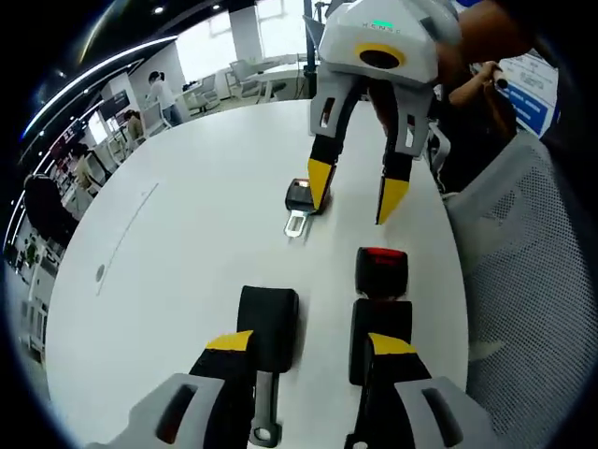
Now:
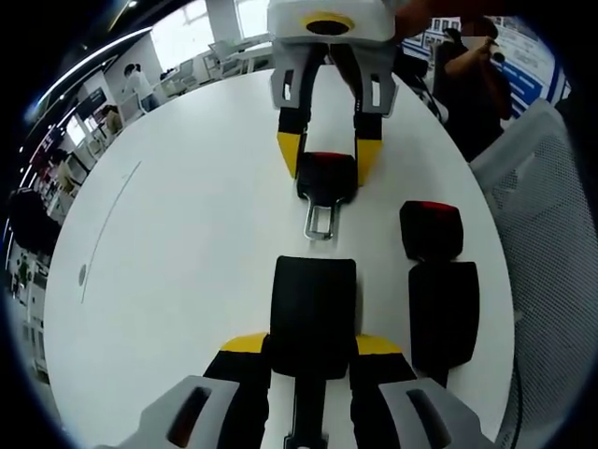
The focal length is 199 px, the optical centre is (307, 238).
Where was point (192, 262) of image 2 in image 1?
[197, 273]
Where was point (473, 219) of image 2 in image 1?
[436, 261]
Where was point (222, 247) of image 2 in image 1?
[220, 266]
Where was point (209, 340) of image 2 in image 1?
[201, 332]
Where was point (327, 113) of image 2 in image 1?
hidden
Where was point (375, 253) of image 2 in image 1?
[331, 285]
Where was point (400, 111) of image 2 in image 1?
hidden
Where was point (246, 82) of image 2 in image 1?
[261, 113]
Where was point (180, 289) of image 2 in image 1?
[186, 292]
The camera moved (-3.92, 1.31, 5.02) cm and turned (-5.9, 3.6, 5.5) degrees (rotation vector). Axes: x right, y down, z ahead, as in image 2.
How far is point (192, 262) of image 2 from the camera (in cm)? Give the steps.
Same point in image 1: (197, 273)
Lens distortion: too large to triangulate
Depth by eye ≈ 15.9 cm
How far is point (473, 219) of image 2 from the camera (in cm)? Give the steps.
Same point in image 1: (436, 261)
Lens distortion: too large to triangulate
Depth by eye ≈ 16.1 cm
